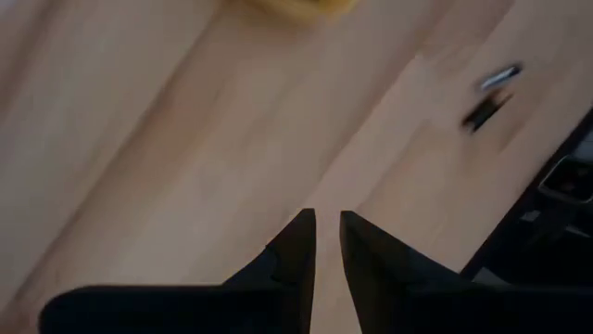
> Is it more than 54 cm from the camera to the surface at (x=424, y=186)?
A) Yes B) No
B)
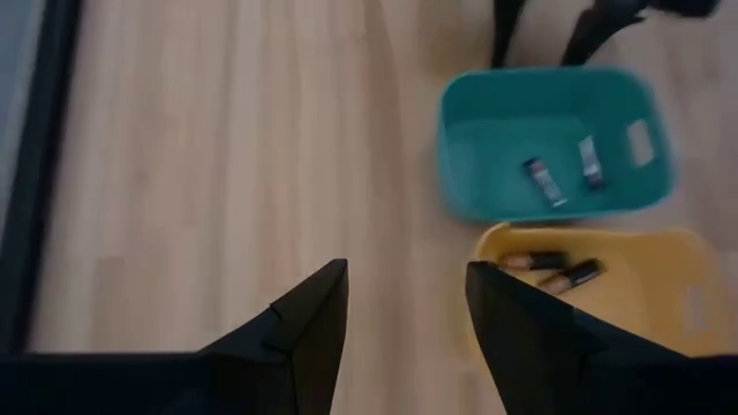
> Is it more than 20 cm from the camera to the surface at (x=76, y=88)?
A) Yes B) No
A)
